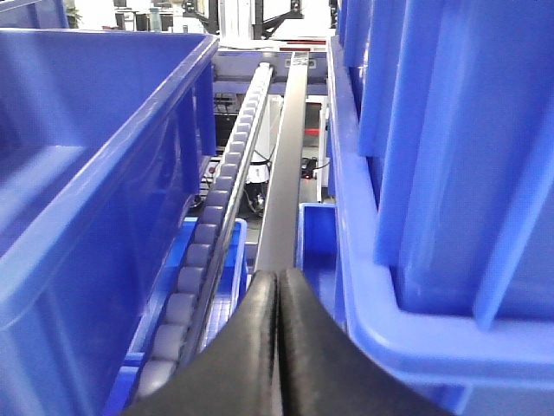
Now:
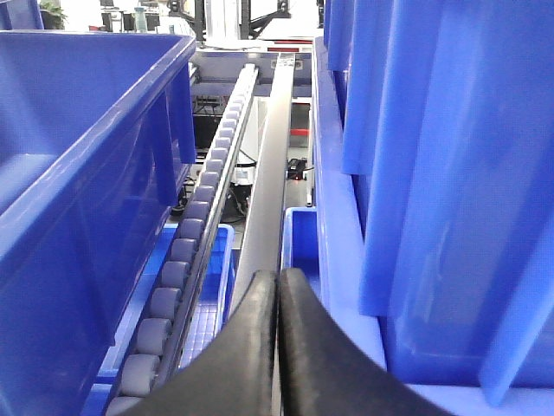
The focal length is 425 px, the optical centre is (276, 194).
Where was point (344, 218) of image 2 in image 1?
[361, 193]
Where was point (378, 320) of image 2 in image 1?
[390, 269]
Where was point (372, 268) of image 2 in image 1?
[386, 225]
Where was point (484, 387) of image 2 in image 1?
[476, 317]
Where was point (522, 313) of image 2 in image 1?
[505, 249]
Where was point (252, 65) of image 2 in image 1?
[267, 64]
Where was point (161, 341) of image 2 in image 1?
[188, 313]
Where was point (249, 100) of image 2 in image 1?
[264, 97]
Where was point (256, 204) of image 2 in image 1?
[274, 193]
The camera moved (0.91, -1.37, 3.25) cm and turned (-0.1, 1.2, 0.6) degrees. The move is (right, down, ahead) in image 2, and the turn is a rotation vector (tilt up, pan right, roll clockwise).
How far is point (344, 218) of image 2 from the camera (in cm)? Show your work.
In image 1: (361, 193)
Lens distortion: small
Without the rotation = (361, 193) rotated by (0.1, -1.2, -0.6) degrees = (352, 191)
Disparity in y = 191 - 218 = -27 px
Pixels from centre = 191 - 194 = -3 px
Depth = (focal length * move down - pixels from centre * move ahead) / disparity = (425 * (-1.37) - (-3) * 3.25) / (-27) = (-582.25 - (-9.75)) / (-27) = -572.5 / (-27) = 21.2 cm
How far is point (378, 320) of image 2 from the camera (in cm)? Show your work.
In image 1: (390, 269)
Lens distortion: small
Without the rotation = (390, 269) rotated by (0.1, -1.2, -0.6) degrees = (381, 267)
Disparity in y = 267 - 320 = -53 px
Pixels from centre = 267 - 194 = 73 px
Depth = (focal length * move down - pixels from centre * move ahead) / disparity = (425 * (-1.37) - 73 * 3.25) / (-53) = (-582.25 - 237.25) / (-53) = -819.5 / (-53) = 15.5 cm
